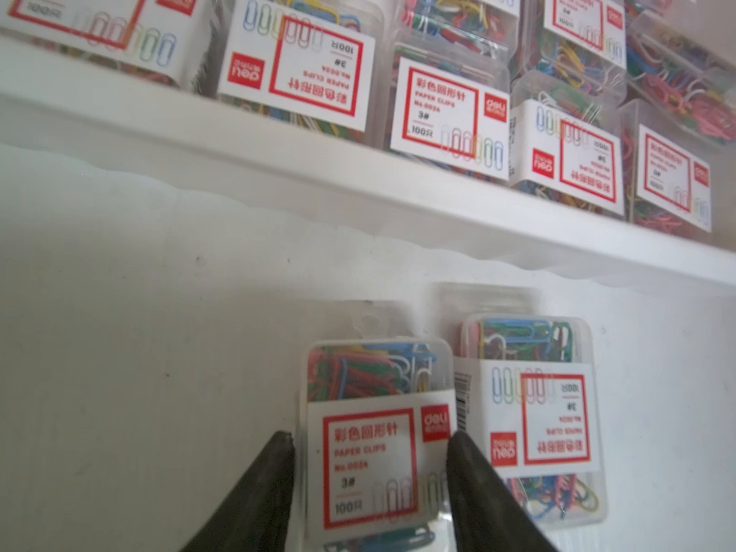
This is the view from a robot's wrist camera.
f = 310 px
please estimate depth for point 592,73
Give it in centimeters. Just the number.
13.4
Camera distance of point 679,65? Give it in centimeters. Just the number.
14.3
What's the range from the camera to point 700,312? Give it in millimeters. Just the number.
162
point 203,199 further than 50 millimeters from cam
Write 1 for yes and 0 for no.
1
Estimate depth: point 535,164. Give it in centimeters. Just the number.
11.7
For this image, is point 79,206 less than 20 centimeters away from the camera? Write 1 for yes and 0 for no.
1
